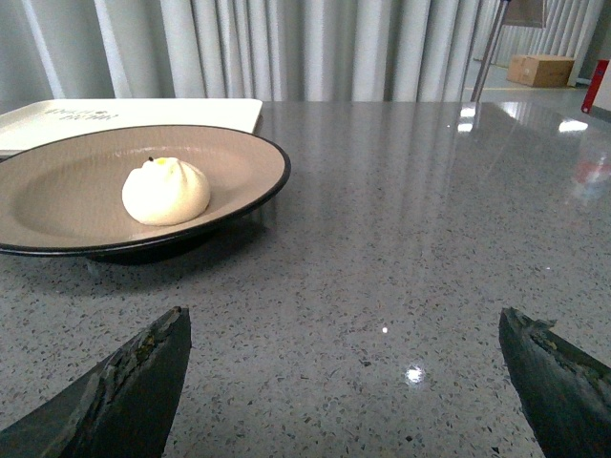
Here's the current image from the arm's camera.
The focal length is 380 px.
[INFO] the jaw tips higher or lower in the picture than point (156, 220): lower
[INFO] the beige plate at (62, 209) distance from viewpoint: 283 mm
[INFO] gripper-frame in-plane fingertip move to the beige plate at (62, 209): 191 mm left and 56 mm down
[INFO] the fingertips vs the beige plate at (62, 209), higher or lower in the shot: lower
